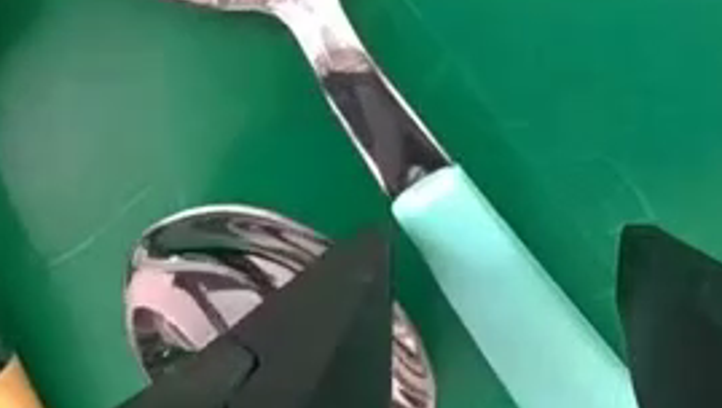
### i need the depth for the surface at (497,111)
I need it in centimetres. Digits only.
11.1

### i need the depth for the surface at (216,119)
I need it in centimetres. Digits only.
11.4

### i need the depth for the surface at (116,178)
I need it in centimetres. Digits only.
11.9

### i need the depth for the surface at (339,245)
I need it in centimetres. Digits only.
9.8

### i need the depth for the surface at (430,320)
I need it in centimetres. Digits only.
12.2

